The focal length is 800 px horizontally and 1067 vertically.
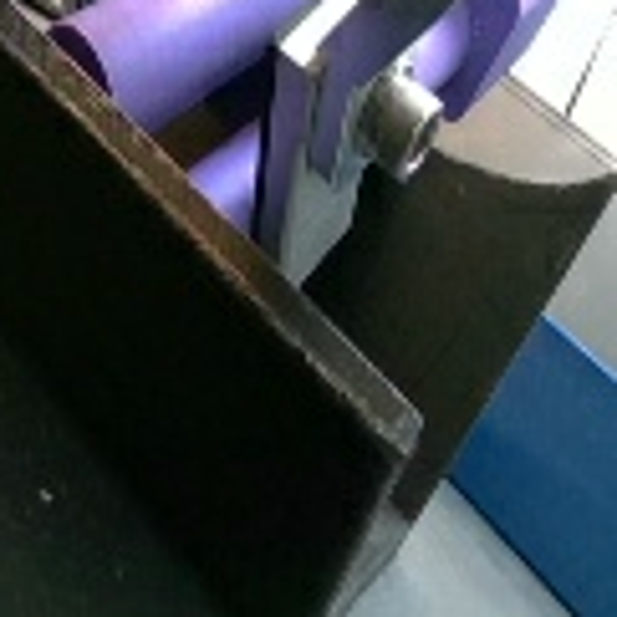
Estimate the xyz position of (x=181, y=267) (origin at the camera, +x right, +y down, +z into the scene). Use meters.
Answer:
(-0.015, -0.003, 0.090)

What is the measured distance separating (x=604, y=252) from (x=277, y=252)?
50.3 centimetres

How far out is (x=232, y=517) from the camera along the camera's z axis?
10.3 cm

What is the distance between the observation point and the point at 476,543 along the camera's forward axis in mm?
241

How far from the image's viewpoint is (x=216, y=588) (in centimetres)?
11.3

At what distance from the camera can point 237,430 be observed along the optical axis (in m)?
0.095

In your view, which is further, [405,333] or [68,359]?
[405,333]

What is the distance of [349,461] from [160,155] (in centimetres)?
3.4

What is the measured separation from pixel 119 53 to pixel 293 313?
2.04 inches

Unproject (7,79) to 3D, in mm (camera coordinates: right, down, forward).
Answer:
(-39, -22, 98)

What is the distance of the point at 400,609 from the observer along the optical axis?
0.531 ft

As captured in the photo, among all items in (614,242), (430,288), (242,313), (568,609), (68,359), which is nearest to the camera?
(242,313)

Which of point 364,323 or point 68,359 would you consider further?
point 364,323

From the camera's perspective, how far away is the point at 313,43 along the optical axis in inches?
4.31

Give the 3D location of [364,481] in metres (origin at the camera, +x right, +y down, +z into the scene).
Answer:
(0.005, 0.013, 0.085)

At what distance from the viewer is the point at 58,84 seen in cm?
9.3

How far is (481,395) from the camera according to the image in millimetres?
176

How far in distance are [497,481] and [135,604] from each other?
0.186 m

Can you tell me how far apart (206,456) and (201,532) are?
1.2cm

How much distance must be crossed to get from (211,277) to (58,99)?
0.085ft

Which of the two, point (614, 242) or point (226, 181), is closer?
point (226, 181)

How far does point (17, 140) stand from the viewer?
10.1 centimetres

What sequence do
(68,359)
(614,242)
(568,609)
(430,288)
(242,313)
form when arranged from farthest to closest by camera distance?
1. (614,242)
2. (568,609)
3. (430,288)
4. (68,359)
5. (242,313)
